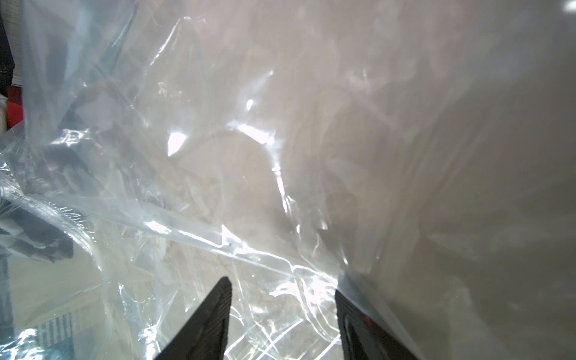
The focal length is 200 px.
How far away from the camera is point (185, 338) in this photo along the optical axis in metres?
0.062

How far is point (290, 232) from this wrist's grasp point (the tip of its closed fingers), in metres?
0.027

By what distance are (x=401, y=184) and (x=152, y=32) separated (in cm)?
16.5

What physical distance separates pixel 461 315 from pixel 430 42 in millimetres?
80

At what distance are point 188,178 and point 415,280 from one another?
0.417 ft

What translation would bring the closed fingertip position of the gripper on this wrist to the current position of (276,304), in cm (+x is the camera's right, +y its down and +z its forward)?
(-0.5, 1.3, 1.5)

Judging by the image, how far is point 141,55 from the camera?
13.7 centimetres

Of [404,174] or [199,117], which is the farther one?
[199,117]

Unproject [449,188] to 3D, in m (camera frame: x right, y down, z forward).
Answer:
(0.051, 0.003, 0.062)

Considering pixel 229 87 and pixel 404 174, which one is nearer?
pixel 404 174

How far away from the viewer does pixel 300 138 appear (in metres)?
0.087

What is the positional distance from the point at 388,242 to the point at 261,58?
0.090 meters

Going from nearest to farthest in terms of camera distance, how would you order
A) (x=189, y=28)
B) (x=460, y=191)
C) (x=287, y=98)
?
(x=460, y=191) < (x=287, y=98) < (x=189, y=28)

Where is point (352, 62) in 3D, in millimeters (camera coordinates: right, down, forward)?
(24, -38, 72)

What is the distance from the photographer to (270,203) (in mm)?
104

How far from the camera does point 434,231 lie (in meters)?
0.066

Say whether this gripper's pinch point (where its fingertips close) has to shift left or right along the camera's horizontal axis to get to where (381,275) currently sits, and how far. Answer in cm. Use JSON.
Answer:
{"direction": "right", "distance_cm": 3.7}

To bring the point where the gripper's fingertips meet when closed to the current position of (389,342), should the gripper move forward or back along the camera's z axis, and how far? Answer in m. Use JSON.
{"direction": "back", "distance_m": 0.035}

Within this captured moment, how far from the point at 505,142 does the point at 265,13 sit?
0.096m

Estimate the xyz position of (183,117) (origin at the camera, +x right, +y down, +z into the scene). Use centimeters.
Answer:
(-6.2, -3.5, 12.4)

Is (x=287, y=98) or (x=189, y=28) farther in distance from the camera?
(x=189, y=28)

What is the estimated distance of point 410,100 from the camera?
0.211 feet

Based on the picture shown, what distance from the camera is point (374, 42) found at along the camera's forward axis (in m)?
0.067

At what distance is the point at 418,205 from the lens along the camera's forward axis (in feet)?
0.221

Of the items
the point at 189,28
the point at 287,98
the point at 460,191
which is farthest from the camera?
the point at 189,28

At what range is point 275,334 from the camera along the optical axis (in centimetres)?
11.2

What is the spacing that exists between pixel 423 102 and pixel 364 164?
0.025 metres
